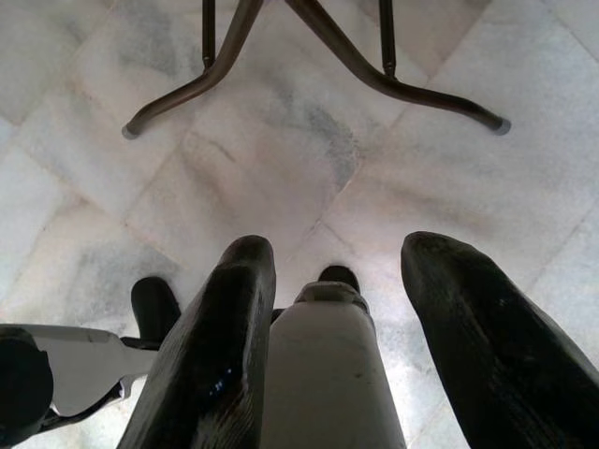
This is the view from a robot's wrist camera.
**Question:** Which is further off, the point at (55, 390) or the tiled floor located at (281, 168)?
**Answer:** tiled floor located at (281, 168)

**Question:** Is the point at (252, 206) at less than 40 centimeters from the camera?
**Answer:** nope

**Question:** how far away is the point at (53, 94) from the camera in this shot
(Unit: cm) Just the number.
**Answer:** 70.1

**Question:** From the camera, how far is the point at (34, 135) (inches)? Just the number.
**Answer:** 27.4

